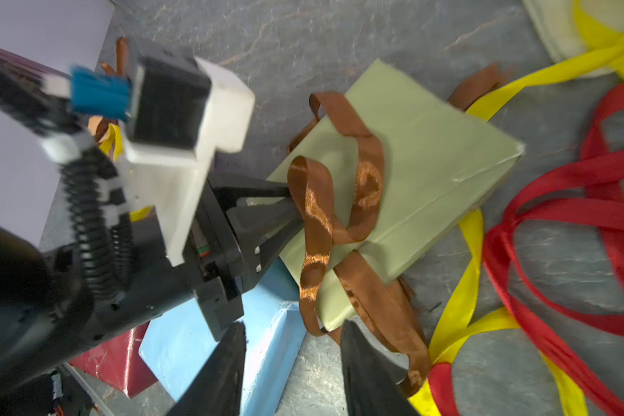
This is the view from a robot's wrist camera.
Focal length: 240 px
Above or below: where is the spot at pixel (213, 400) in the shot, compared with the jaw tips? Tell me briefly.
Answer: The spot at pixel (213, 400) appears below the jaw tips in the shot.
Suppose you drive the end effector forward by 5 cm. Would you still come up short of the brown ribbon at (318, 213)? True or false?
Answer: true
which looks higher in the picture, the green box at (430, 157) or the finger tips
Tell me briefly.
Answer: The green box at (430, 157) is higher in the picture.
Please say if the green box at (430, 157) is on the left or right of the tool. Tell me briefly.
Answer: Going by the photo, right.
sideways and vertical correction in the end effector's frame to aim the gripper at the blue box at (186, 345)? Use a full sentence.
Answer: Move the gripper 10 cm to the left and 12 cm down.
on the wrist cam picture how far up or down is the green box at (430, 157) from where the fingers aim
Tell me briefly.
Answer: Looks like 4 cm up.
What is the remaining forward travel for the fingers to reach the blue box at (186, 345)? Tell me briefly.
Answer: 8 cm in the pointing direction.
